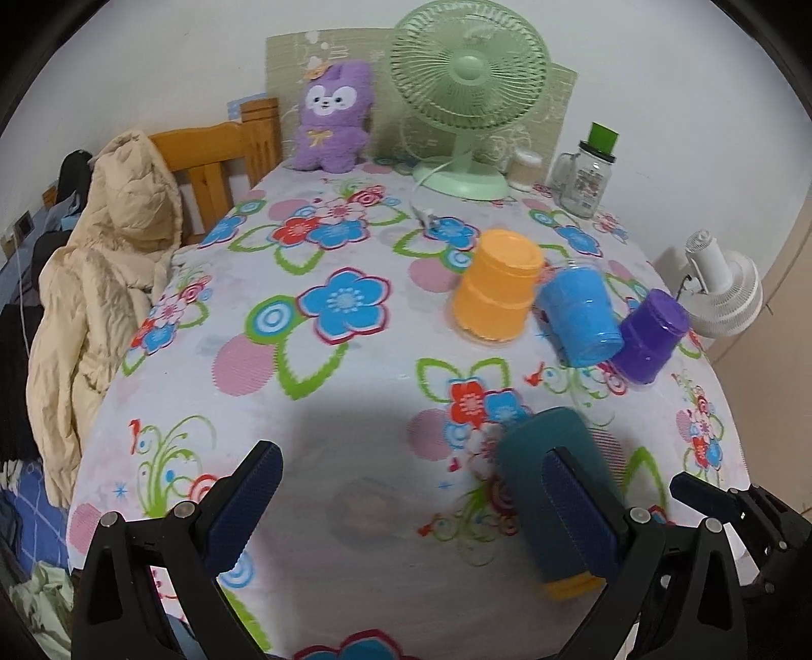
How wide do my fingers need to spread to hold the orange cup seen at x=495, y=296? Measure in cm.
approx. 5.9 cm

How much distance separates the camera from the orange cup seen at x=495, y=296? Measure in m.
approx. 0.227 m

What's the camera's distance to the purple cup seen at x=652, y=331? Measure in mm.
approx. 212 mm

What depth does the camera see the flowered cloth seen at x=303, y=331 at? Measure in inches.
approx. 10.0 in

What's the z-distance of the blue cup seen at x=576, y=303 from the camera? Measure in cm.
approx. 23.4 cm

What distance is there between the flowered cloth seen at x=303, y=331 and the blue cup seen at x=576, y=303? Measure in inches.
approx. 9.2 in

